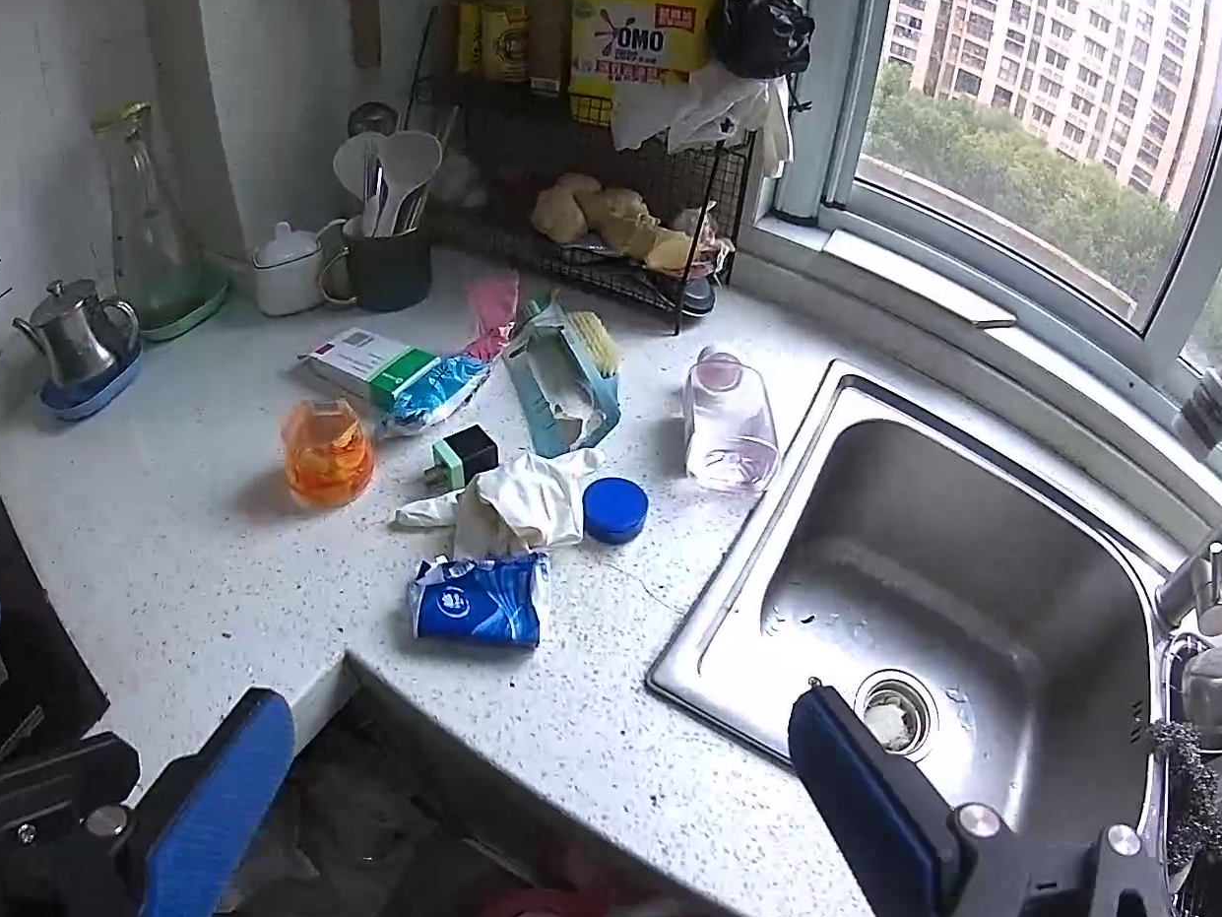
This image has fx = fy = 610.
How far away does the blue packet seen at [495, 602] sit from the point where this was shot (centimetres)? 33.9cm
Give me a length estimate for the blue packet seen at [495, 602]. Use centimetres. 7.8cm
